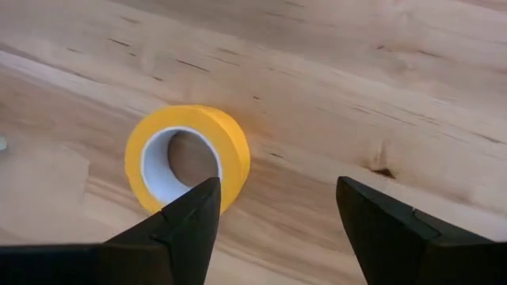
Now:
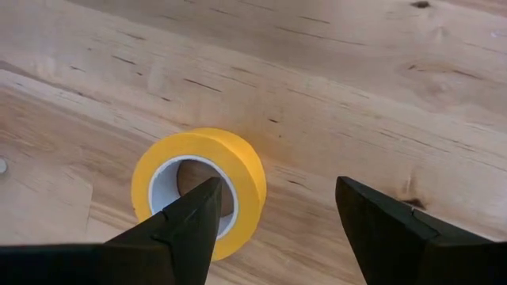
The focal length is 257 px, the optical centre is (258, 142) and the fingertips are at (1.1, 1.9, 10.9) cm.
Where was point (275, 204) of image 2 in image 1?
[256, 174]
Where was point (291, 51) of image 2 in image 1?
[274, 34]
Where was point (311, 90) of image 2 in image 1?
[292, 70]
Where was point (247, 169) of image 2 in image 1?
[233, 143]
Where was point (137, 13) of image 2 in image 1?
out of view
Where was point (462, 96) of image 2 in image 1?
[426, 74]
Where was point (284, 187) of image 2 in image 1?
[266, 159]
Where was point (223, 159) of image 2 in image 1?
[210, 130]
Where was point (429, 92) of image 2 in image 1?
[397, 70]
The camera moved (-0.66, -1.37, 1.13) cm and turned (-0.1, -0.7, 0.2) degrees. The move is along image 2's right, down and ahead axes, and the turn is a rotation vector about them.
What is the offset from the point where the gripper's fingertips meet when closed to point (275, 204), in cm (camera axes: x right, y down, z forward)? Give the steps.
Match in image 1: (256, 174)
Lens distortion: small
With the camera's turn undone = (256, 174) rotated by (0.1, 0.7, -0.2) degrees = (259, 174)
Parallax in y = 174 - 204 = -30 px
Pixels from centre = 174 - 142 = 32 px
Depth = (focal length * move down - pixels from centre * move ahead) / parallax = (257 * (-1.37) - 32 * 1.13) / (-30) = (-352.09 - 36.16) / (-30) = -388.25 / (-30) = 12.9 cm
Right of the camera = (x - centre x) * depth / focal length = (275 - 258) * 12.9 / 257 = 0.9 cm
Down from the camera = (y - centre y) * depth / focal length = (204 - 142) * 12.9 / 257 = 3.1 cm
From the fingertips = (right, down, depth) - fingertips = (0.9, 3.1, 12.9) - (1.1, 1.9, 10.9) = (-0.2, 1.2, 2.0) cm
Would the fingertips close on that exact spot? no
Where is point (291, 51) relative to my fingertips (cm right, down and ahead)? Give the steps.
Match in image 1: (274, 34)
Lens distortion: small
With the camera's turn undone = (274, 34) rotated by (0.1, 0.7, -0.2) degrees = (277, 33)
Parallax in y = 33 - 51 = -18 px
Pixels from centre = 33 - 142 = -109 px
Depth = (focal length * move down - pixels from centre * move ahead) / parallax = (257 * (-1.37) - (-109) * 1.13) / (-18) = (-352.09 - (-123.17)) / (-18) = -228.92 / (-18) = 12.7 cm
Right of the camera = (x - centre x) * depth / focal length = (291 - 258) * 12.7 / 257 = 1.6 cm
Down from the camera = (y - centre y) * depth / focal length = (51 - 142) * 12.7 / 257 = -4.5 cm
From the fingertips = (right, down, depth) - fingertips = (1.6, -4.5, 12.7) - (1.1, 1.9, 10.9) = (0.5, -6.4, 1.8) cm
Would the fingertips close on that exact spot? no
